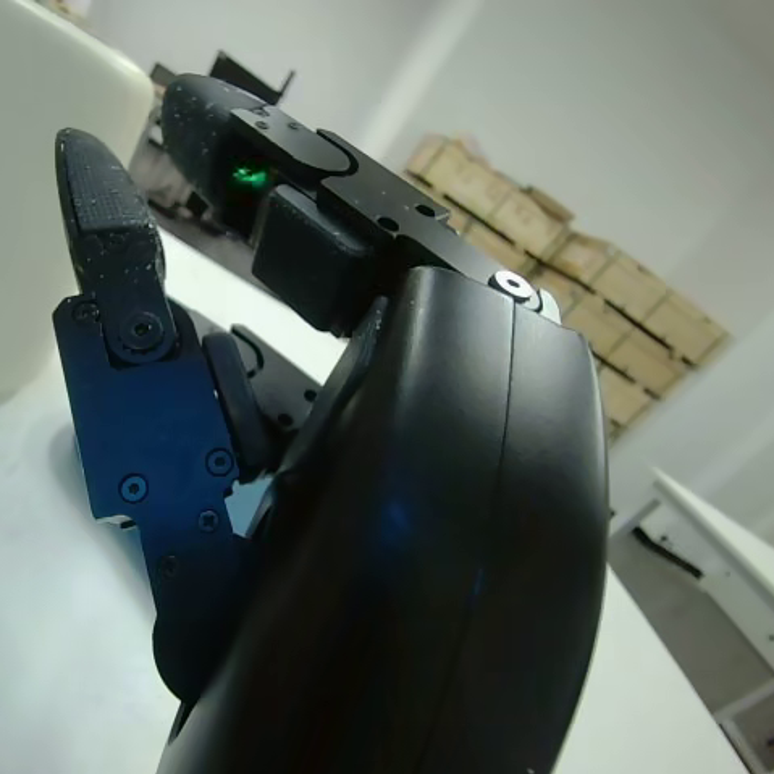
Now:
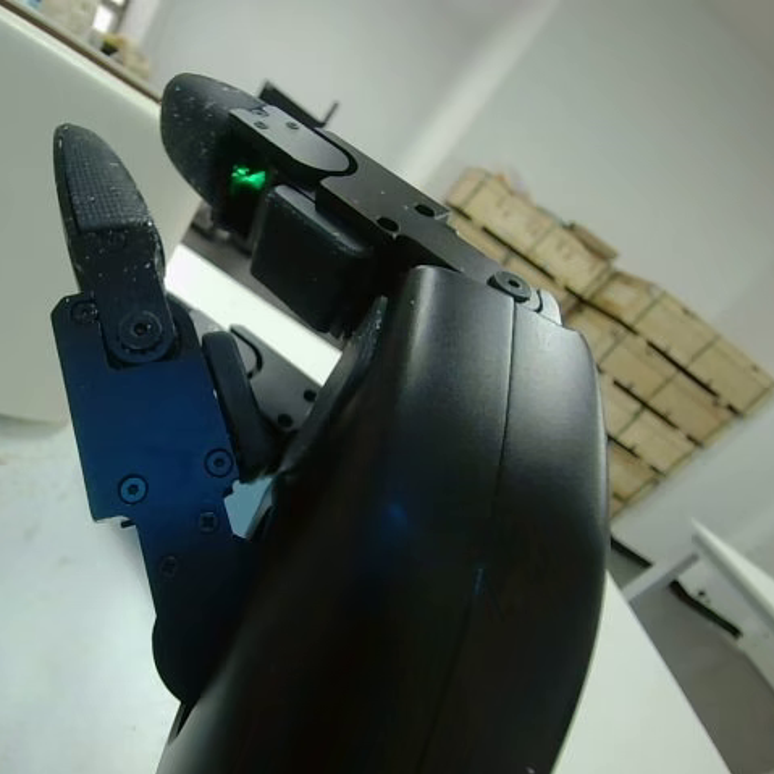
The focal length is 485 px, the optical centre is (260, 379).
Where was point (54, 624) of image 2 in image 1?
[5, 600]
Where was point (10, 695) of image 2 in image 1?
out of view
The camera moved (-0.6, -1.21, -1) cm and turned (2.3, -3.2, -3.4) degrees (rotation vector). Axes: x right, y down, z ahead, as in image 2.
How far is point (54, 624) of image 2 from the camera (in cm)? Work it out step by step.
In image 1: (5, 600)
Lens distortion: small
With the camera's turn undone = (5, 600) rotated by (-2.3, 3.2, 3.4) degrees = (21, 603)
Parallax in x = 21 - 54 = -33 px
Pixels from centre = 21 - 260 = -239 px
Depth = (focal length · move right - pixels from centre · move ahead) / parallax = (485 · (-0.6) - (-239) · (-1)) / (-33) = (-291 - 239) / (-33) = -530 / (-33) = 16.1 cm
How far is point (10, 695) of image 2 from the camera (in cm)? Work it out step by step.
In image 1: out of view, so can't triangulate
Depth ≈ 14.2 cm
